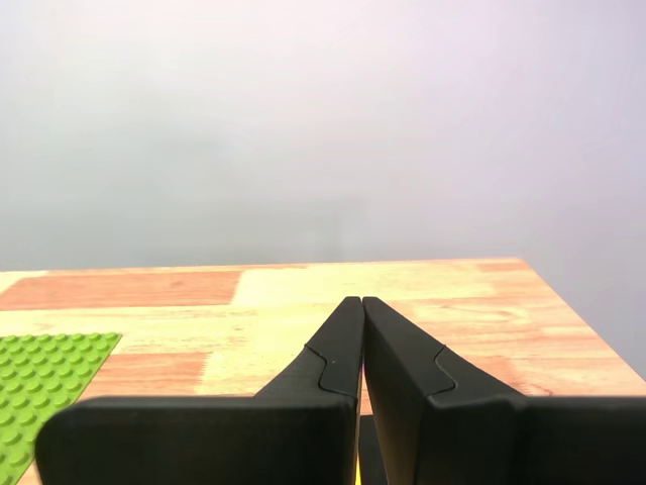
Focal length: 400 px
Query: Looking at this photo, is the baseplate at (44, 375) or pixel (476, 112) farther from where the picture was taken? Answer in a sentence.
Result: That's pixel (476, 112).
Query: Roughly how far is pixel (123, 390) from the baseplate at (44, 375) in the actual scene? Answer in a sentence.
Result: It comes to 3.0 in.
Query: Distance of pixel (123, 390) from the lens? Answer in a sentence.
Result: It's roughly 12.9 in from the lens.
Query: Estimate the distance from the camera to pixel (88, 233). Tell me briefly.
Result: About 40.6 in from the camera.
Query: Need the farther of pixel (331, 375) and pixel (237, 237) from the camera. Answer in a sentence.
Result: That's pixel (237, 237).
Query: how far away is pixel (156, 213) from pixel (174, 138)
Tell me briefly.
Result: Roughly 7.9 in.
Query: What is the true 3D distance from pixel (88, 233) to pixel (237, 237)? Tell me briefly.
Result: Around 15.2 in.
